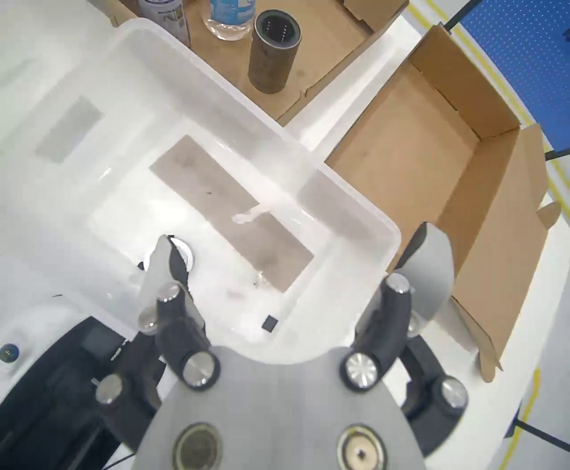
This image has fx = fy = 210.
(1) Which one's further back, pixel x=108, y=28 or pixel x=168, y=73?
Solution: pixel x=108, y=28
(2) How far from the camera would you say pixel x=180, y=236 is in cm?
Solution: 23.9 centimeters
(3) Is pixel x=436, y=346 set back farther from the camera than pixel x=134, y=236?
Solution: yes
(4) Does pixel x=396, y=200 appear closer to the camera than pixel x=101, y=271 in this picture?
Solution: no
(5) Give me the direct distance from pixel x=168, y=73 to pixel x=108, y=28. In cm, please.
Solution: 15.1 centimeters
